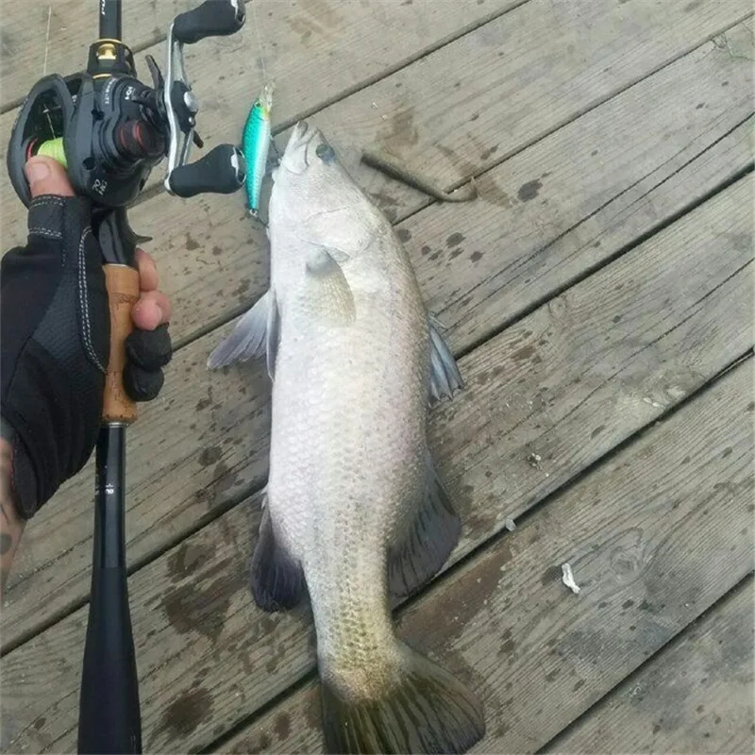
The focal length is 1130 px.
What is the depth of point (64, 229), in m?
0.64
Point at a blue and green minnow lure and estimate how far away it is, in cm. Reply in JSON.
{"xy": [257, 146], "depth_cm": 72.0}
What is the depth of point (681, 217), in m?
0.86
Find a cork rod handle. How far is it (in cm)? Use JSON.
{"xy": [119, 334], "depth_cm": 66.9}
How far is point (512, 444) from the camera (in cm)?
80.3
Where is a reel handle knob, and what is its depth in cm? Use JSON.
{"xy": [209, 174], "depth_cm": 60.4}
